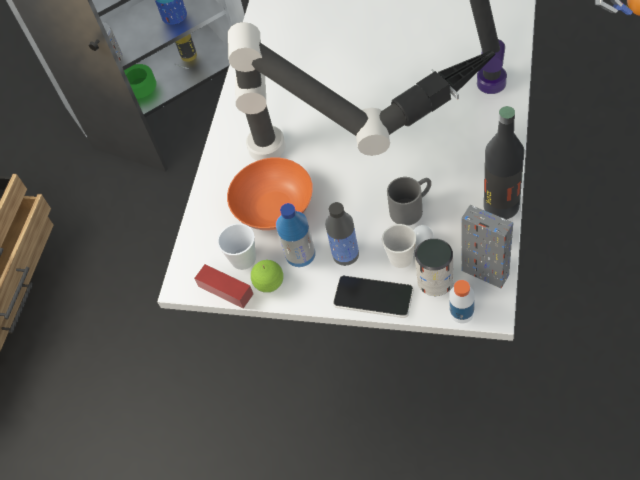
<question>please estimate depth for pixel x=493, y=60
In meters, please.</question>
<answer>1.99</answer>
<question>please estimate depth for the box @ x=486, y=245
In meters, please.</question>
<answer>1.70</answer>
<question>please estimate depth for the bottle @ x=341, y=235
In meters, please.</question>
<answer>1.78</answer>
<question>please estimate depth for pixel x=251, y=294
In meters, please.</question>
<answer>1.86</answer>
<question>please estimate depth for pixel x=557, y=76
In meters, please.</question>
<answer>2.88</answer>
<question>please estimate depth for pixel x=283, y=195
In meters, please.</question>
<answer>2.00</answer>
<question>Now find how far the box @ x=486, y=245 is from the bottle @ x=341, y=235. In meters, please.</question>
<answer>0.29</answer>
